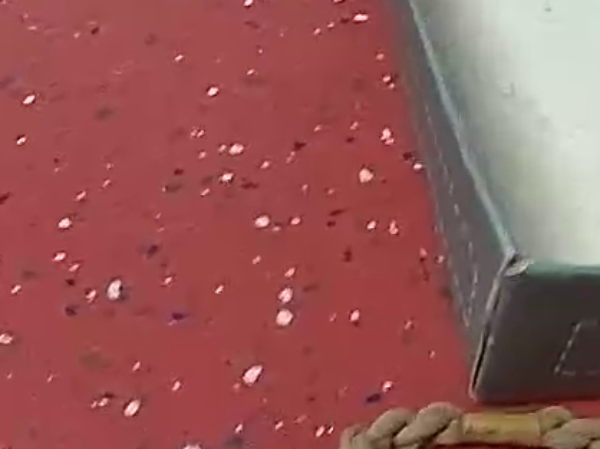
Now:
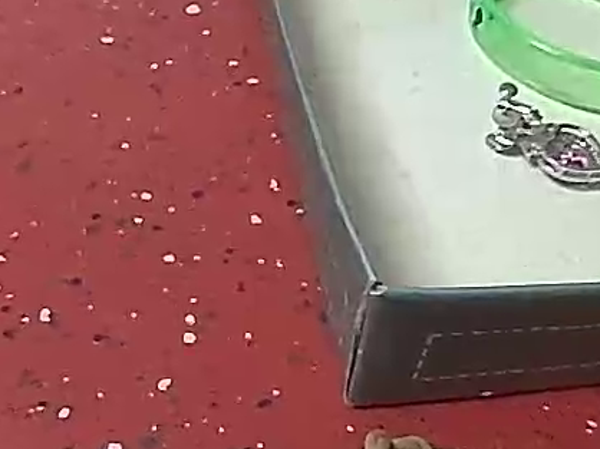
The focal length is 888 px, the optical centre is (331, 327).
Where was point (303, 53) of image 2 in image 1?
out of view
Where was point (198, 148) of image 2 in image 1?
[299, 93]
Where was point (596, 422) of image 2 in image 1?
out of view
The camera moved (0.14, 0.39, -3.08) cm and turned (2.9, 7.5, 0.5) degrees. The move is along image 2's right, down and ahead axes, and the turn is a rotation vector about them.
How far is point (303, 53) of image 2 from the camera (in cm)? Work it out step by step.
In image 1: out of view, so can't triangulate
Estimated depth ≈ 24.4 cm
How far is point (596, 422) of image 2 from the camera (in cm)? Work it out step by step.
In image 1: out of view, so can't triangulate
Estimated depth ≈ 18.3 cm
